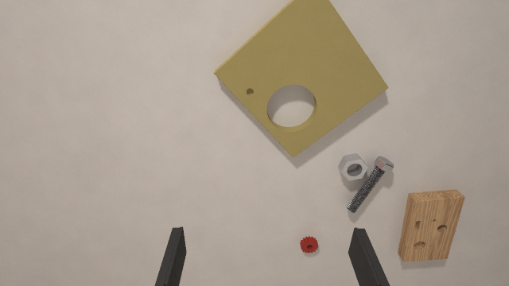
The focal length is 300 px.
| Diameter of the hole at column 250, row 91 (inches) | 0.3 |
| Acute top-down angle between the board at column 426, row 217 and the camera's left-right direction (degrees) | 85 |
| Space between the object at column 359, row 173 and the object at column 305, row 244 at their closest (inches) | 4.0 |
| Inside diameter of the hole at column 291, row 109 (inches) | 2.0 |
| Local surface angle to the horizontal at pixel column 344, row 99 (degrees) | 0 |
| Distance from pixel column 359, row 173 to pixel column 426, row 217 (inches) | 4.3 |
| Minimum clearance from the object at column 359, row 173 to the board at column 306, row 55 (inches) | 1.6 |
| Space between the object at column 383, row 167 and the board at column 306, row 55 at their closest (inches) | 2.5 |
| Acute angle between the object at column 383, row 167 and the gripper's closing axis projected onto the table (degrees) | 67 |
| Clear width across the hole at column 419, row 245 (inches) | 0.6 |
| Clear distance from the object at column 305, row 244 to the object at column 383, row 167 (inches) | 2.5 |
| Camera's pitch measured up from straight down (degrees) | 27 |
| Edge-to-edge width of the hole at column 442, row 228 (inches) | 0.5 |
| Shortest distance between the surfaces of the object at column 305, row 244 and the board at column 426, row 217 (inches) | 4.3 |
